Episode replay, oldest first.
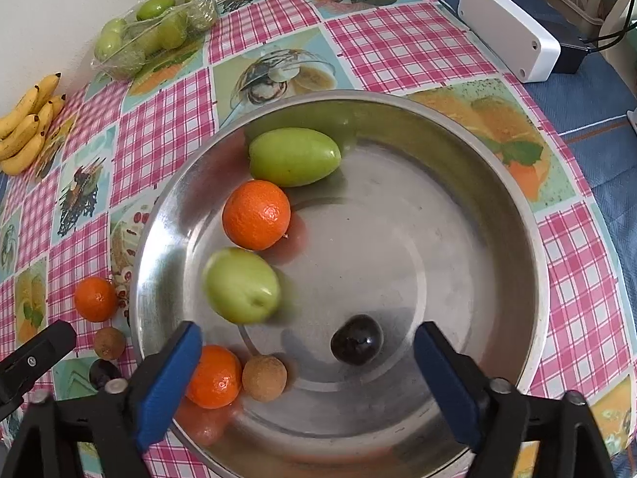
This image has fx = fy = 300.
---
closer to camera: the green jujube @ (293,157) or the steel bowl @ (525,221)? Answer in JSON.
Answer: {"answer": "steel bowl"}
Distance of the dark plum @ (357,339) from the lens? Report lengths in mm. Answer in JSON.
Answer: {"answer_mm": 136}
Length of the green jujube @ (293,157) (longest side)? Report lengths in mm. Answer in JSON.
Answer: {"answer_mm": 54}
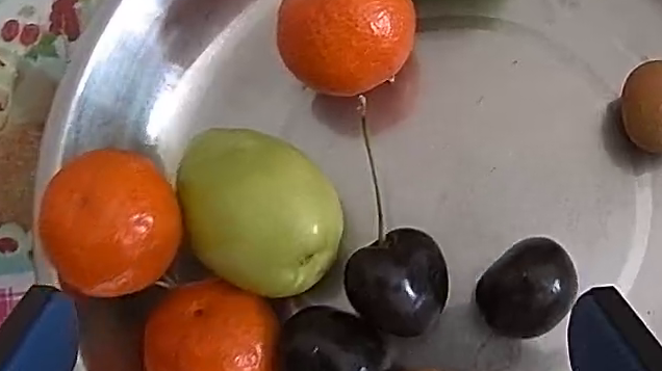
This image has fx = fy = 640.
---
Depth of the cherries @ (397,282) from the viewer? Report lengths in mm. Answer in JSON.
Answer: {"answer_mm": 155}
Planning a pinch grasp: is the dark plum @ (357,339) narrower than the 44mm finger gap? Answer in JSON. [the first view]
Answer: {"answer": true}
